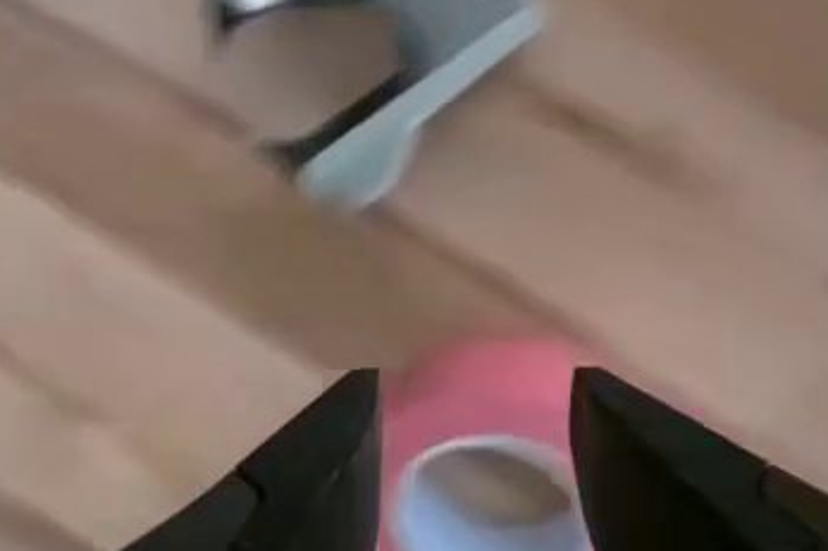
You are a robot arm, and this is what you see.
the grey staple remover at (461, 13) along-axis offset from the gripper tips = 61mm
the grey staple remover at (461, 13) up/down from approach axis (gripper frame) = 49mm up
